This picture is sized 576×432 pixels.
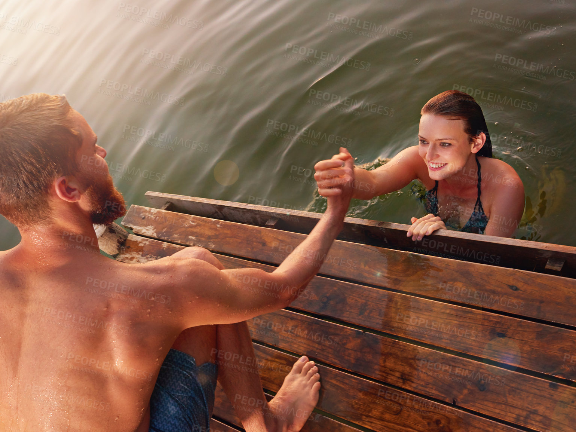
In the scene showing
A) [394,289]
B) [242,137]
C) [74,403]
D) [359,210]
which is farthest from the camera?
[242,137]

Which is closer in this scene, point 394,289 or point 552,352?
point 552,352

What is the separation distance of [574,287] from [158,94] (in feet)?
21.5

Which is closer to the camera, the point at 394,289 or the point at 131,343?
the point at 131,343

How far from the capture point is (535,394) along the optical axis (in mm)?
2027

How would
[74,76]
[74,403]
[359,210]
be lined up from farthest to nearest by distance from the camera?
1. [74,76]
2. [359,210]
3. [74,403]

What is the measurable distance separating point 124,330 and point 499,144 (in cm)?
432

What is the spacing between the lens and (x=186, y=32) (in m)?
7.73

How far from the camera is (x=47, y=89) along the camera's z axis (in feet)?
26.4

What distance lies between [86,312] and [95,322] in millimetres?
54

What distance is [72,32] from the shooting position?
909 centimetres

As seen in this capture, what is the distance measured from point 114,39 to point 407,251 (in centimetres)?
815

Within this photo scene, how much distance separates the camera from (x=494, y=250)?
2570mm

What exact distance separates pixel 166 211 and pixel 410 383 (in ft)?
8.41

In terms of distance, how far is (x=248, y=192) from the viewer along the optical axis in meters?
5.21

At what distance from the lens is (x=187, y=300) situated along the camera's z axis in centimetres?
167

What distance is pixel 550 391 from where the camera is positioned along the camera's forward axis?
2.01m

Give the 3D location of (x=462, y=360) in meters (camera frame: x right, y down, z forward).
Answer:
(0.95, 0.78, 2.21)

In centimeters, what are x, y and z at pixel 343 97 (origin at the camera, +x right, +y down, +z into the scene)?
(76, -162, 555)

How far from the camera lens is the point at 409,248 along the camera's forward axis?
2.88m

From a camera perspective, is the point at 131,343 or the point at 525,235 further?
the point at 525,235

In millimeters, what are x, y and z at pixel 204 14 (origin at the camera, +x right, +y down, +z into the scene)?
(-1612, -3873, 7837)

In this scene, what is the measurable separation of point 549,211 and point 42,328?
416cm
